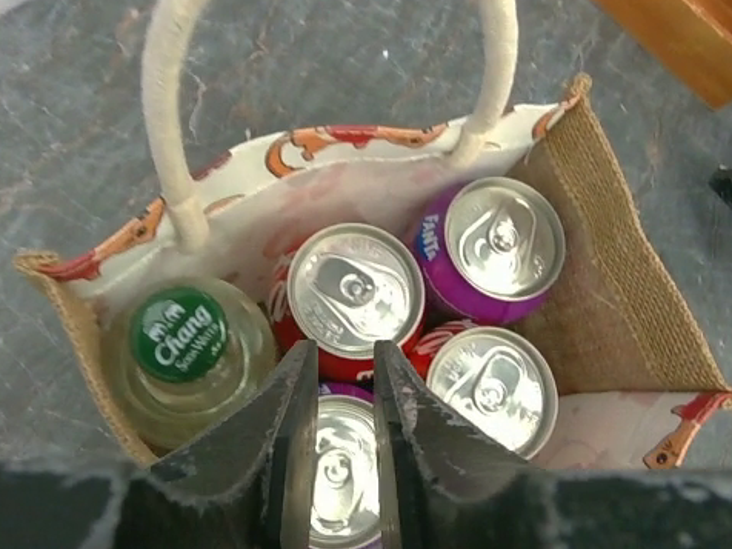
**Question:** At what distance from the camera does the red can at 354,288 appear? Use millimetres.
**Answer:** 233

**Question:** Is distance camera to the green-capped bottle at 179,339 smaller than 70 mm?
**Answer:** no

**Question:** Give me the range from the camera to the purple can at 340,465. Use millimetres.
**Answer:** 213

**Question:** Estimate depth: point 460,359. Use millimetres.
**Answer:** 232

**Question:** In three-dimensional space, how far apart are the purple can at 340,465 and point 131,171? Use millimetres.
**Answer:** 221

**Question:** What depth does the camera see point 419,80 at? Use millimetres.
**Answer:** 399

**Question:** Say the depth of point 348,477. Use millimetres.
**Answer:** 212

